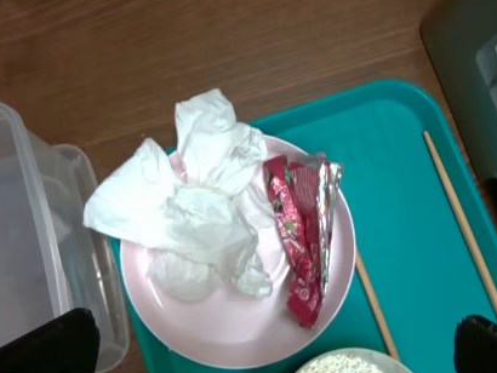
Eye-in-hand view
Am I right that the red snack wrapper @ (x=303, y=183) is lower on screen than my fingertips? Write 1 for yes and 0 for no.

0.

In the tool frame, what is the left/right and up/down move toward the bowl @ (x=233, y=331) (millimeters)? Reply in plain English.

To center the bowl @ (x=233, y=331) on the tool axis, the gripper moves 36 mm to the left and 166 mm down.

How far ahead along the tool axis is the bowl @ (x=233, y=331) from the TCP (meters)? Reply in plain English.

The axial distance from the jaws to the bowl @ (x=233, y=331) is 0.162 m.

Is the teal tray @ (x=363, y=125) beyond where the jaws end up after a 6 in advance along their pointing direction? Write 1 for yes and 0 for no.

1

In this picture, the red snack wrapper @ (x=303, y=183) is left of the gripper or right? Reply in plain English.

Relative to my fingers, the red snack wrapper @ (x=303, y=183) is on my right.

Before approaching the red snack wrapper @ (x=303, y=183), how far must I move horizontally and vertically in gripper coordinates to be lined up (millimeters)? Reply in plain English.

In the gripper's own frame, pointing the fingers straight at the red snack wrapper @ (x=303, y=183) calls for a shift of 20 mm to the right and 58 mm down.

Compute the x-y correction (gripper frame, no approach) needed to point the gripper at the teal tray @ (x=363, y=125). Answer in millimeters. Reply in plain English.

The sideways and vertical offset from the gripper's axis to the teal tray @ (x=363, y=125) is 77 mm to the right and 31 mm down.

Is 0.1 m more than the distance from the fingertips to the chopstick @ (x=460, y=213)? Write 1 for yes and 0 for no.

0

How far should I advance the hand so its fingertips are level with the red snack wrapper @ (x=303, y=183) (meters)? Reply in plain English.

Only counting the approach direction, the red snack wrapper @ (x=303, y=183) is forward of the fingertip plane by 0.209 m.

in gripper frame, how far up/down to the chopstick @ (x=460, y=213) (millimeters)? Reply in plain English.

For the arm to point straight at the chopstick @ (x=460, y=213), its up/down shift in the end effector's frame is 95 mm down.

